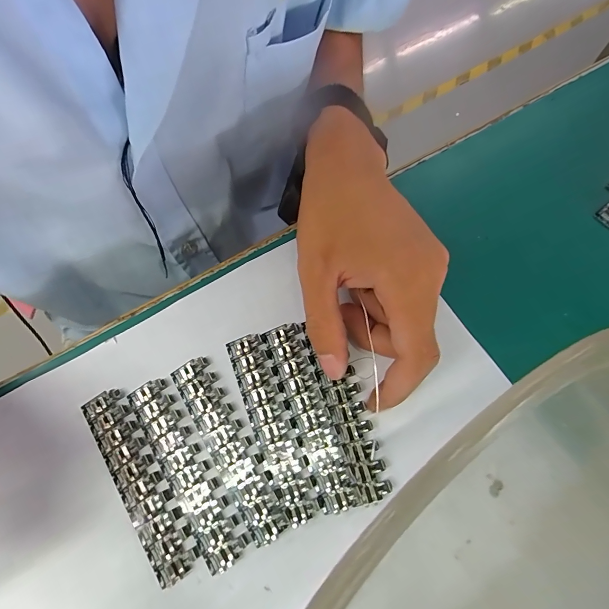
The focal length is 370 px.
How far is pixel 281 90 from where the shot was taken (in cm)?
24.7

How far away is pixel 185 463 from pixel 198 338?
0.074 m

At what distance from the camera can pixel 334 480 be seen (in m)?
0.206

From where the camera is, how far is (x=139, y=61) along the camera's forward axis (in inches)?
6.61

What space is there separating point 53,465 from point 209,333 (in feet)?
0.388

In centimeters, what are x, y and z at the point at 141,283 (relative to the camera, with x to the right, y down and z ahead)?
(-13.9, -1.8, 31.3)

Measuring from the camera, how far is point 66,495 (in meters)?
0.215

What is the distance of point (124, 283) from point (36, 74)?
173 mm

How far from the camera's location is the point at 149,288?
0.318 metres

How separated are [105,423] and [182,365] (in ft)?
0.178

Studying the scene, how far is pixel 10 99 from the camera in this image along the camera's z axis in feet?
0.531

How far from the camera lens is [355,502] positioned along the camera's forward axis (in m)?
0.203

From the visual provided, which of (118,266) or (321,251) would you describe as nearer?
(321,251)

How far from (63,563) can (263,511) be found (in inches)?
4.41

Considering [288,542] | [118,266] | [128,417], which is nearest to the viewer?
[288,542]

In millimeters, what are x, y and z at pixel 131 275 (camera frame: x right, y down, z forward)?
(-144, -24, 305)

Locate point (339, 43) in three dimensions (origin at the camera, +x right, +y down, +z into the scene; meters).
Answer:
(0.028, -0.204, 0.287)

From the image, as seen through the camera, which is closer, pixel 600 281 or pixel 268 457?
pixel 268 457

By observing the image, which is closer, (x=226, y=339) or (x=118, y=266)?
(x=226, y=339)

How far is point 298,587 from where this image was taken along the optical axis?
7.58 inches

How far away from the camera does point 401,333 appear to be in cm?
18.5

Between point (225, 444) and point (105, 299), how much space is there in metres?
0.180

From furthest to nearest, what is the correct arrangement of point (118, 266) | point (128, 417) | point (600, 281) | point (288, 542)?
point (600, 281) → point (118, 266) → point (128, 417) → point (288, 542)
